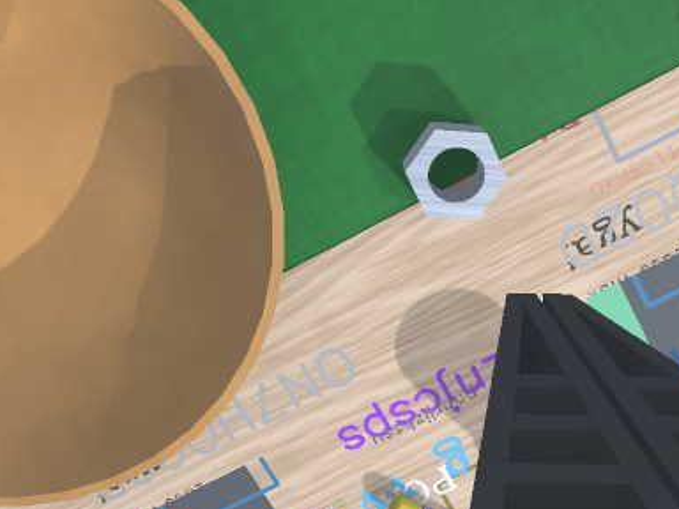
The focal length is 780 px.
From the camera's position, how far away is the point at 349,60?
226 millimetres

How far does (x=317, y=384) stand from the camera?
26.1 cm

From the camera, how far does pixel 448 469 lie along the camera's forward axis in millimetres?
271

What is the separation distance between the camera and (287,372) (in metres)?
0.260

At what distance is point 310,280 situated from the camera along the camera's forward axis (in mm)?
249

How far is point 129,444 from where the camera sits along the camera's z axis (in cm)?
22.9

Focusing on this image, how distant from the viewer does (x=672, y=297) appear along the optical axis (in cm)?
24.9
